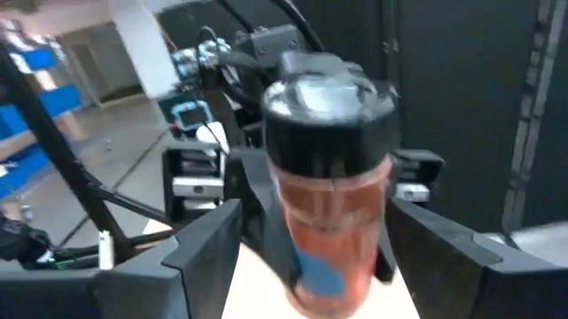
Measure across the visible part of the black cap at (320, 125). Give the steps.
Real span ≈ 4.3 cm
Edges: (264, 127), (397, 124)
Span in the image = √((397 − 264)² + (127 − 124)²) = 133 px
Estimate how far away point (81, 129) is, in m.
4.919
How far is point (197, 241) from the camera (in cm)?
7.0
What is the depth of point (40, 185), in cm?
382.4
